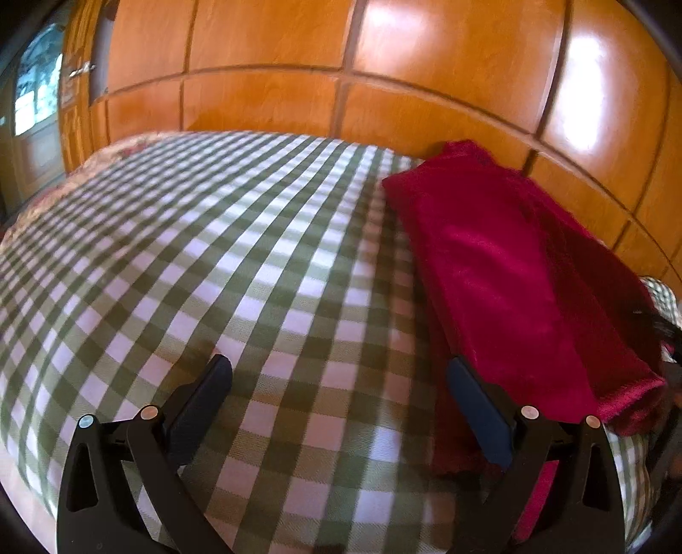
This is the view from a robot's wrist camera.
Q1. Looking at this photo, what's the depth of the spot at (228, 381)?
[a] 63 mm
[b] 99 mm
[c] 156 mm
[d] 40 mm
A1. b

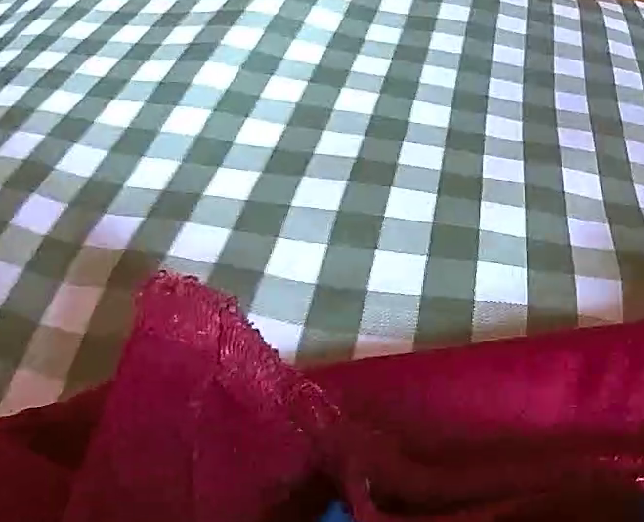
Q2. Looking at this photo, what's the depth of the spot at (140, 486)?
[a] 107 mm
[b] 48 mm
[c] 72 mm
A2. a

